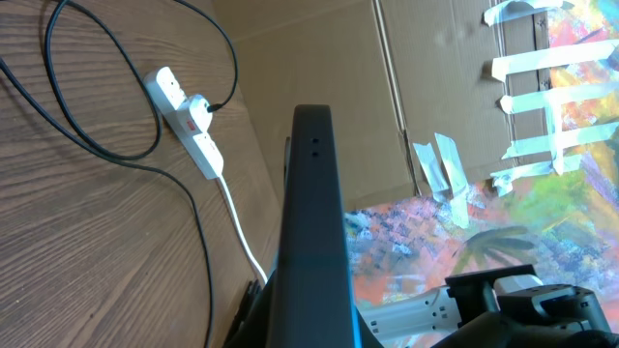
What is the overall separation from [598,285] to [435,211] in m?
0.639

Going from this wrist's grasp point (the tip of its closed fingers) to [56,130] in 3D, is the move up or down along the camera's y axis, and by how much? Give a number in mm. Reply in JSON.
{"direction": "up", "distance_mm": 77}

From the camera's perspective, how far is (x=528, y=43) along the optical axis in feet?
2.836

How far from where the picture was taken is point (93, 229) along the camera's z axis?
0.314m

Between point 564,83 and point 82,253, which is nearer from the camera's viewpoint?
point 82,253

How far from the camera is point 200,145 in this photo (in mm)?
541

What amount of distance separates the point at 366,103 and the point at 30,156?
0.800 meters

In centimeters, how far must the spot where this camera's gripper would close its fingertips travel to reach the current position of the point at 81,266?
29.5

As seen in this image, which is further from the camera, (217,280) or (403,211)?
(403,211)

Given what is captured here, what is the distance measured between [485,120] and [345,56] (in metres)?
0.456

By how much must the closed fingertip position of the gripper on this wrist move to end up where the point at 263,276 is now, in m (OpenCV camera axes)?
(-0.102, 0.192, 0.597)

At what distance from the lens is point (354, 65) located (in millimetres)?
902

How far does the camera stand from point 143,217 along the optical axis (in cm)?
39.0

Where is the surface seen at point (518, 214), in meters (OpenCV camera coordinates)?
(0.679, 0.129, 1.016)

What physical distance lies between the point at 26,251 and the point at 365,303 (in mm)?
1079

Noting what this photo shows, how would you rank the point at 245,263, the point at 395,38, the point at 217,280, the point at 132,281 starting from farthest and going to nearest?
the point at 395,38
the point at 245,263
the point at 217,280
the point at 132,281

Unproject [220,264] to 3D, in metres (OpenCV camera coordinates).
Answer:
(-0.158, 0.158, 0.550)

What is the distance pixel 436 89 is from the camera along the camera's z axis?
2.989 ft

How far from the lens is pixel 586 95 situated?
89.9 centimetres

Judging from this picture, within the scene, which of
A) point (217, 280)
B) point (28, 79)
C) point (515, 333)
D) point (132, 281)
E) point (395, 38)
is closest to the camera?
point (515, 333)

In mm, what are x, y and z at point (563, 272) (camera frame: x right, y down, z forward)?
(869, 336, 1068)

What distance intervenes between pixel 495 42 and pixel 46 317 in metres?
1.070

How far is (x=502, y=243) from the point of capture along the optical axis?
3.440 ft

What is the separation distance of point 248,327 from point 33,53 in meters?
0.376

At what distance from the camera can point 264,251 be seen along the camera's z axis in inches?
31.03

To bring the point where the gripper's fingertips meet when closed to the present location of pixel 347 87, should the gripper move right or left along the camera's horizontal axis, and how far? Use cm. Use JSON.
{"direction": "right", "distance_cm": 11.0}

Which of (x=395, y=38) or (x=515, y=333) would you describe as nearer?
(x=515, y=333)
